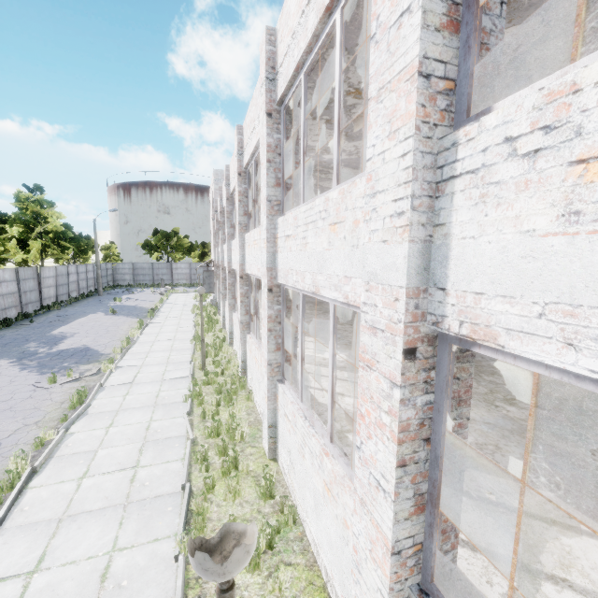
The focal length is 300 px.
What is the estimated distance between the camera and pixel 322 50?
172 inches

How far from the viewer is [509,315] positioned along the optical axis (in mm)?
1600

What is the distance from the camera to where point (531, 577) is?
3.23 meters

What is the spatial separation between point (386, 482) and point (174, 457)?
6.20m

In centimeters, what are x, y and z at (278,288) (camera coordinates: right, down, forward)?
(-43, -23, 646)

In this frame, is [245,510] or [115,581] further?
[245,510]

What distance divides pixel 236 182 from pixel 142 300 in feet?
87.7

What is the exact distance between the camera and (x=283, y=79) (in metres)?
5.38

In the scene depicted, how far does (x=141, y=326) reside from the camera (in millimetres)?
18953

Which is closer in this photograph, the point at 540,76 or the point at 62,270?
the point at 540,76

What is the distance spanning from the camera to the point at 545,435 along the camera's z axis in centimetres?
585

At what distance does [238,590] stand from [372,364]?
13.6ft

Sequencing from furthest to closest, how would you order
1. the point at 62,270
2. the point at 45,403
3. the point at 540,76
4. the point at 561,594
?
the point at 62,270, the point at 45,403, the point at 540,76, the point at 561,594

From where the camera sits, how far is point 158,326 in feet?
65.9

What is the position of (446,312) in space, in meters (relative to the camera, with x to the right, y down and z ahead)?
(0.99, 0.09, 2.01)

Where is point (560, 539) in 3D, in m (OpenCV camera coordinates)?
(3.21, 2.96, 3.67)

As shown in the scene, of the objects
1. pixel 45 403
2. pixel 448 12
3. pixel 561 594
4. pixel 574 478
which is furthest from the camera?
pixel 45 403

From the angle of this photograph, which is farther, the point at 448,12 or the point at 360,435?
the point at 360,435

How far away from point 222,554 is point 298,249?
4.02 meters

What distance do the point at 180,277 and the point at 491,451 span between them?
5160 centimetres

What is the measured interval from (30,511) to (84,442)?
6.93 ft

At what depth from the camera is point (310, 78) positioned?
5.56 meters

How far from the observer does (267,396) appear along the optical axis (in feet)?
22.0
